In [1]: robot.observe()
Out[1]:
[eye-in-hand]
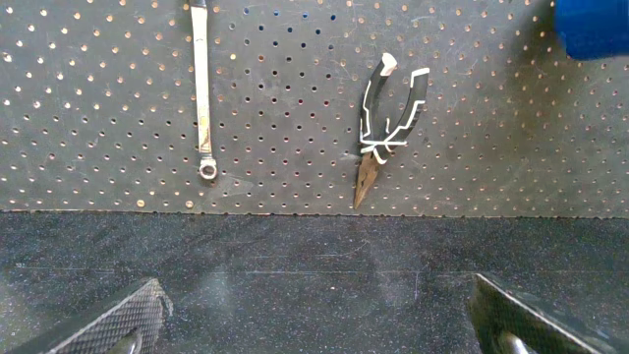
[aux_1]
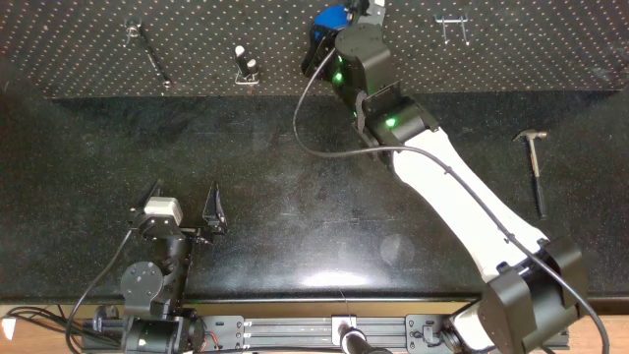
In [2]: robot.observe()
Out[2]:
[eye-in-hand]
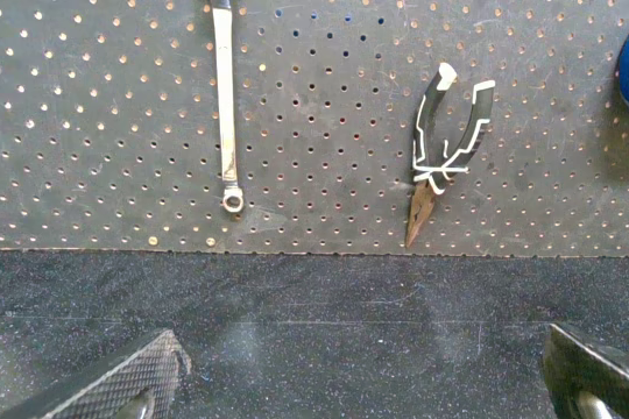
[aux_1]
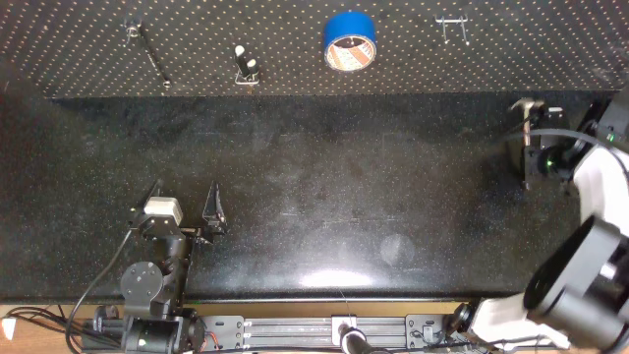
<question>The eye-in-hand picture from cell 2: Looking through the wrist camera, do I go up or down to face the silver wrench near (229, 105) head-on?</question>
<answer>Camera frame says up.</answer>
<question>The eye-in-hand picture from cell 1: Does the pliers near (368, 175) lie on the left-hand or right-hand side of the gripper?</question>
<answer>From what I can see, right.</answer>
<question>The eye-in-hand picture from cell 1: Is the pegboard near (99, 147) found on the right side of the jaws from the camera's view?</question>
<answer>nope</answer>
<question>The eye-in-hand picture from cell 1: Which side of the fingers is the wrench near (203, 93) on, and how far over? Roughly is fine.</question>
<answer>11 centimeters left.</answer>
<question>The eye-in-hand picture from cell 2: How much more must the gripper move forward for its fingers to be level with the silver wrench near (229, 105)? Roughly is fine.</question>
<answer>Around 23 centimeters to go.</answer>
